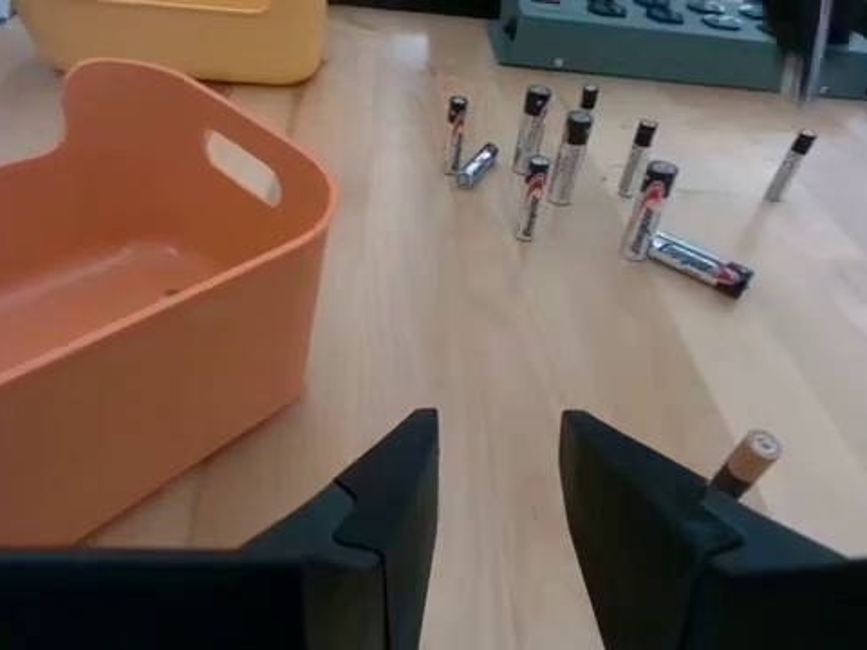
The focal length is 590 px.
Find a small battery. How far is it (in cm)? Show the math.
Pixel: (663, 170)
Edges: (630, 258), (665, 162)
Span in pixels = √((665 − 630)² + (258 − 162)²) = 102 px
True span ≈ 5.0 cm
Distance from the camera = focal length × true span ÷ span in pixels = 590 × 5.0 ÷ 102 = 28.9 cm
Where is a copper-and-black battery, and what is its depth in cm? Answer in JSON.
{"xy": [457, 105], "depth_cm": 31.4}
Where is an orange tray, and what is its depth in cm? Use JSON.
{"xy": [93, 280], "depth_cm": 24.1}
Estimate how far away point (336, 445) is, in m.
0.201
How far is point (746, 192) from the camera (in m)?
0.367
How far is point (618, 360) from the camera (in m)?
0.246
